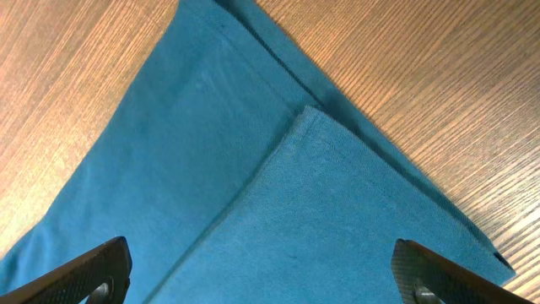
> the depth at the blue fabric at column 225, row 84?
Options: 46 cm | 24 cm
24 cm
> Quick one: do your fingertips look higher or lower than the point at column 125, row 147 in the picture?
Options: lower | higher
lower
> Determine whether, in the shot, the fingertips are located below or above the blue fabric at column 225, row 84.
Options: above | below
below
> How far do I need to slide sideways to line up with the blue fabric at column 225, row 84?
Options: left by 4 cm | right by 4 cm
left by 4 cm
